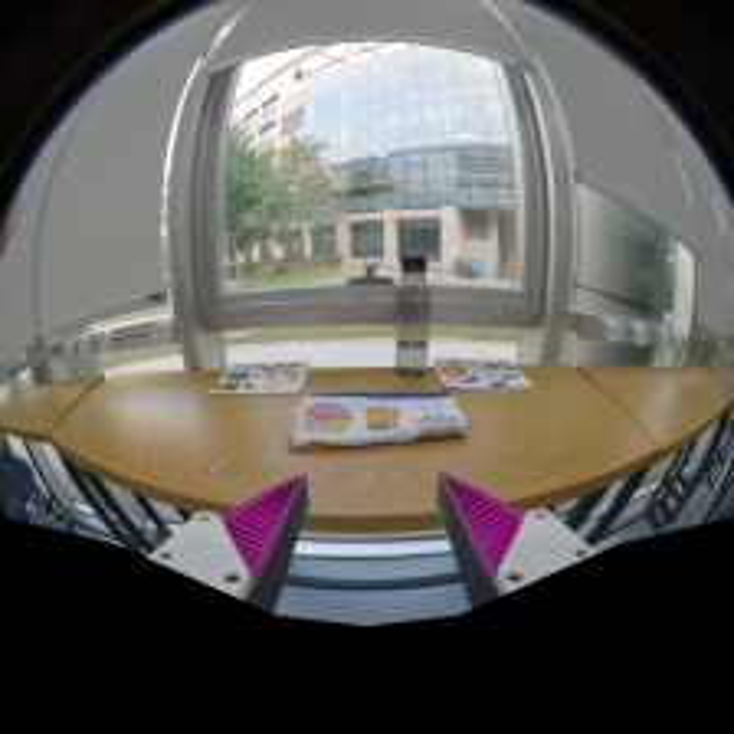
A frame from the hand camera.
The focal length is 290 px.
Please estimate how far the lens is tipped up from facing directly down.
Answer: 65°
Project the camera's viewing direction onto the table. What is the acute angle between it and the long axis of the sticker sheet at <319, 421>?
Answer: 87°
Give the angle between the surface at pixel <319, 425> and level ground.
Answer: 3°
